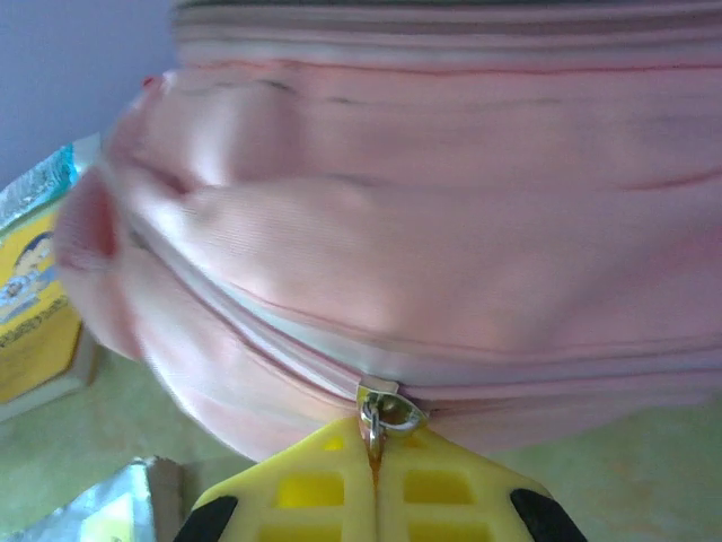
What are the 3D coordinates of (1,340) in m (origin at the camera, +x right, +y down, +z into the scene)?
(-0.268, 0.051, 0.322)

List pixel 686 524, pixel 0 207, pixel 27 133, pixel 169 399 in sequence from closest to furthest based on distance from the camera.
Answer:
pixel 686 524, pixel 169 399, pixel 0 207, pixel 27 133

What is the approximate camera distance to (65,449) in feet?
0.837

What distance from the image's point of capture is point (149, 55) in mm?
567

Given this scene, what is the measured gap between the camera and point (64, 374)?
275mm

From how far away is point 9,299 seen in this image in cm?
35.3

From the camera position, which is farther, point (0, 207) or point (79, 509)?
point (0, 207)

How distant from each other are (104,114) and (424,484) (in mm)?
663

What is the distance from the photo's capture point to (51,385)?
277 mm

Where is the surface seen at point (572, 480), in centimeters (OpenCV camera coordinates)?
(7.9, 7.9, 16.5)

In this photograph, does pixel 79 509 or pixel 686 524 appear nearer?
pixel 686 524

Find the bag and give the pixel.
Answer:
[451,260]

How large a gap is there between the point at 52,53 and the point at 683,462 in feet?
2.257

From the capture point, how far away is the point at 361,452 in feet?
0.252

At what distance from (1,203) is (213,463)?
44.3 centimetres

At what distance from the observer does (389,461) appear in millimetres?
73

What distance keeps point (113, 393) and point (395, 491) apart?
0.862 feet

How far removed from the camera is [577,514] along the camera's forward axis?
0.521 ft
